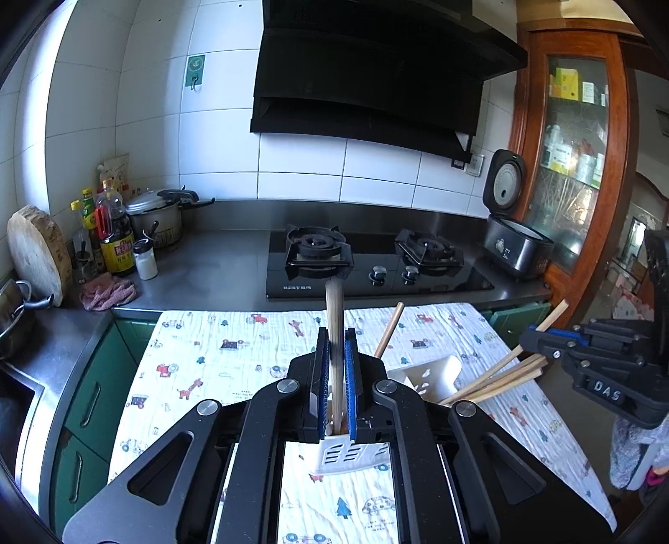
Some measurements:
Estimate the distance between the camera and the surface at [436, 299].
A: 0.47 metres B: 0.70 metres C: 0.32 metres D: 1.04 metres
B: 0.70 metres

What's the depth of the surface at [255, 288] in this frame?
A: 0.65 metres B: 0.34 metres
A: 0.65 metres

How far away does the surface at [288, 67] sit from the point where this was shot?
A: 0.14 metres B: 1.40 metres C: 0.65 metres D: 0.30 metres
C: 0.65 metres

